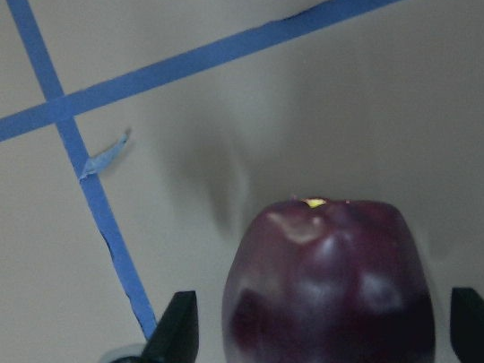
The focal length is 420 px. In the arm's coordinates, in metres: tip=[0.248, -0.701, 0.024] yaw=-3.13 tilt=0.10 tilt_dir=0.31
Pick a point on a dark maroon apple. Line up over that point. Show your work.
Dark maroon apple: pixel (327, 282)
Spot straight below the gripper: (321, 298)
Gap right in the image ≈ 0.003 m
Gap up in the image ≈ 0.014 m
Image right, in the arm's axes = (cos(yaw), sin(yaw)) = (cos(-3.13), sin(-3.13)) = (-1.000, -0.012)
Image up, in the arm's axes = (-sin(yaw), cos(yaw)) = (0.012, -1.000)
Move = gap right × image right + gap up × image up = 0.003 × (-1.000, -0.012) + 0.014 × (0.012, -1.000) = (-0.003, -0.014) m
Target = tip + move = (0.248, -0.701) + (-0.003, -0.014) = (0.245, -0.715) m
Distance to move = √((-0.003)² + (-0.014)²) = 0.014 m
Lined up already (within 0.02 m)? 0.014 < 0.02, so yes
